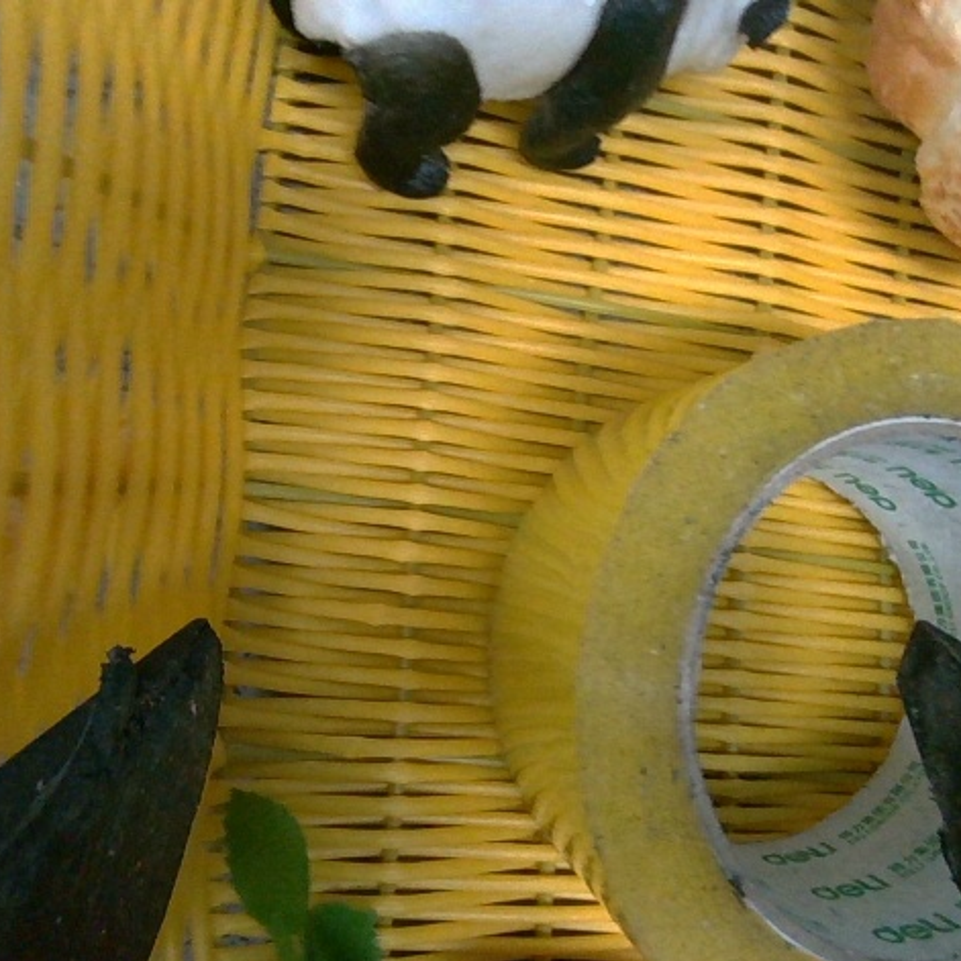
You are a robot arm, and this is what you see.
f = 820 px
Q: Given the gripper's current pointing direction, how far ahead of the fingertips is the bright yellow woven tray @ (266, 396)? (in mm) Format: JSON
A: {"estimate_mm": 59}
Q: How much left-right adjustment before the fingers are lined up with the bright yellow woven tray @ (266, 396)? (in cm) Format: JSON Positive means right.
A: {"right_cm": -5}
